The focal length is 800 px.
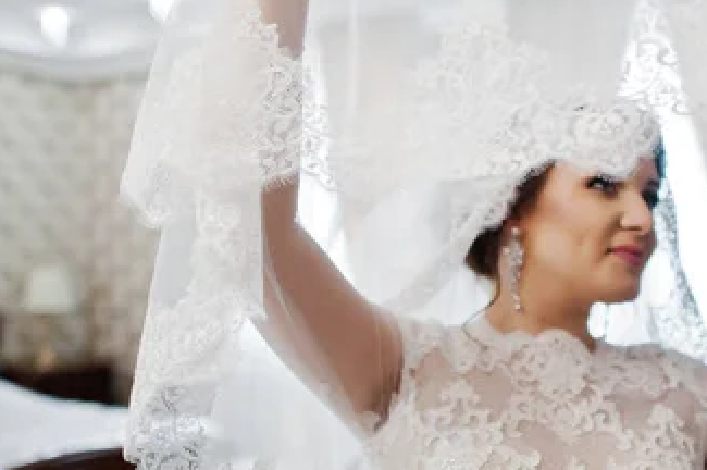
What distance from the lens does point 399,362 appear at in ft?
3.18

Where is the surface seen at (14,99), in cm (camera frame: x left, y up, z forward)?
(149, 61, 379)

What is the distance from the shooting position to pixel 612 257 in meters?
0.88

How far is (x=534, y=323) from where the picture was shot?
993mm

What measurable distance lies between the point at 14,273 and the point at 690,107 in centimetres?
381

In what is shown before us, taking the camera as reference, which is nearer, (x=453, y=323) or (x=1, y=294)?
(x=453, y=323)

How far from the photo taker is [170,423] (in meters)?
0.83

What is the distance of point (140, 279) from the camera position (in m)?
4.28

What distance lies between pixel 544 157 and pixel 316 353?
0.32m

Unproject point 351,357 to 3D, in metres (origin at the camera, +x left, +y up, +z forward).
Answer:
(0.00, -0.14, 0.91)

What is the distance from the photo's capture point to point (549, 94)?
0.78 m

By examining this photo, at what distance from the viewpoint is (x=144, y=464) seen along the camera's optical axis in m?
0.84

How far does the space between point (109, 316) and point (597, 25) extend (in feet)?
13.2

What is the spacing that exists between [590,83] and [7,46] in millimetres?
2536

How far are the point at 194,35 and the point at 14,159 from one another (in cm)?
331

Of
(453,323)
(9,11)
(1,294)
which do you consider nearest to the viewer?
(453,323)

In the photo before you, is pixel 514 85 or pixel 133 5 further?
pixel 133 5

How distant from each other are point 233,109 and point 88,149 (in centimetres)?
367

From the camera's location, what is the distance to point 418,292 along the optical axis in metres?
1.02

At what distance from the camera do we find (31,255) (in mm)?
4073

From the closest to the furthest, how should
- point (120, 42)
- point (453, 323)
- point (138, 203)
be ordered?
point (138, 203) < point (453, 323) < point (120, 42)

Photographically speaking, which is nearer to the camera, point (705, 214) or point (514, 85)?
point (514, 85)

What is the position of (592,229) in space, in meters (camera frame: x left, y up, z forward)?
(-0.27, 0.01, 0.88)
